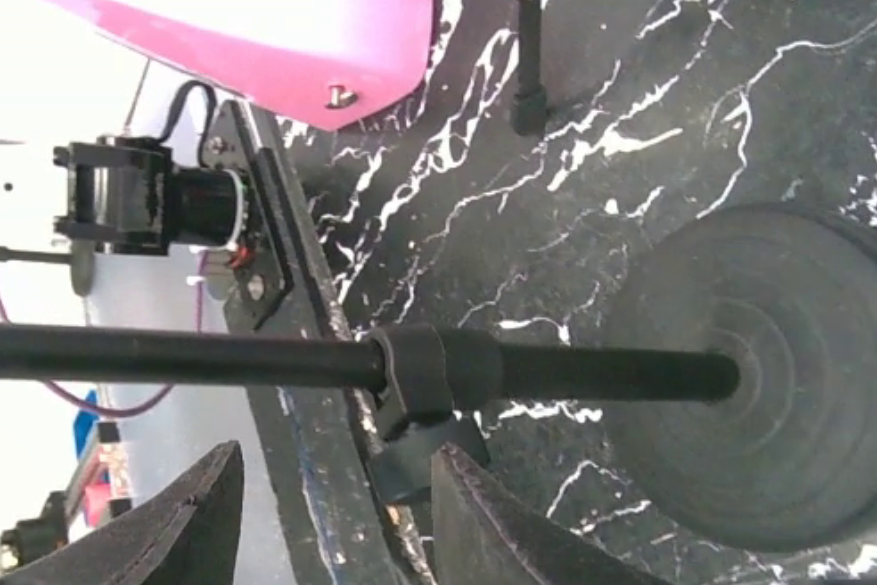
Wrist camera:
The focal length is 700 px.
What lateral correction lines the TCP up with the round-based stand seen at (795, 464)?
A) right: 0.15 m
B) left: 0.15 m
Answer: A)
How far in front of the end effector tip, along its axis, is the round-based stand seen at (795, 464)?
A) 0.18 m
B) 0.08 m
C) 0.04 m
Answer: C)
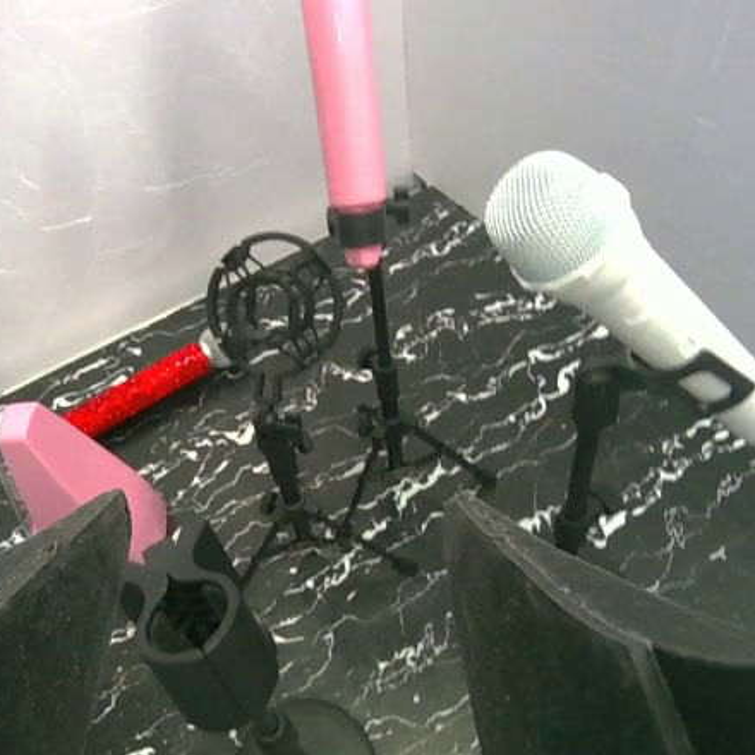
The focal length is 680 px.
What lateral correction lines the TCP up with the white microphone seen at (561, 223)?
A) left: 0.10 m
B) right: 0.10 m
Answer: B)
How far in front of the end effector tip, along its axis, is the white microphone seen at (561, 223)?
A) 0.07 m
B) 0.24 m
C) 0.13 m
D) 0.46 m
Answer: C)
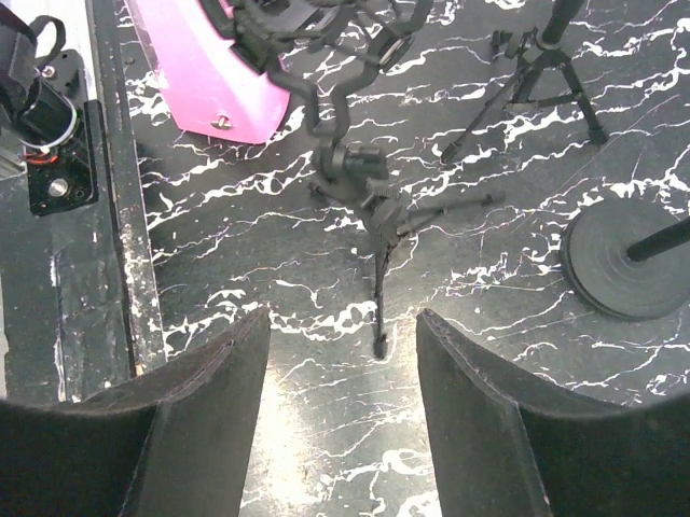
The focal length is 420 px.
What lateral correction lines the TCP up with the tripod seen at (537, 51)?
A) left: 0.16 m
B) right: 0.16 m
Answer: B)
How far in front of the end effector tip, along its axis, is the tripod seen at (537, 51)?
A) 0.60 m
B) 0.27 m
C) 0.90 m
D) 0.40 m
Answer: B)
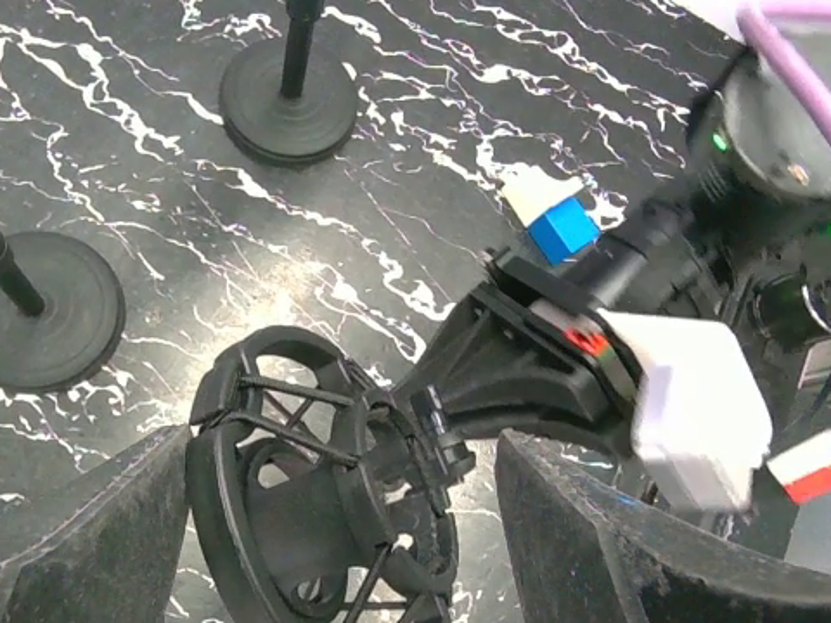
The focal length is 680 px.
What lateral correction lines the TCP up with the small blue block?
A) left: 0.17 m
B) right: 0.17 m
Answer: B)
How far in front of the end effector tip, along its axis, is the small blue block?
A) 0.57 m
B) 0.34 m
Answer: B)
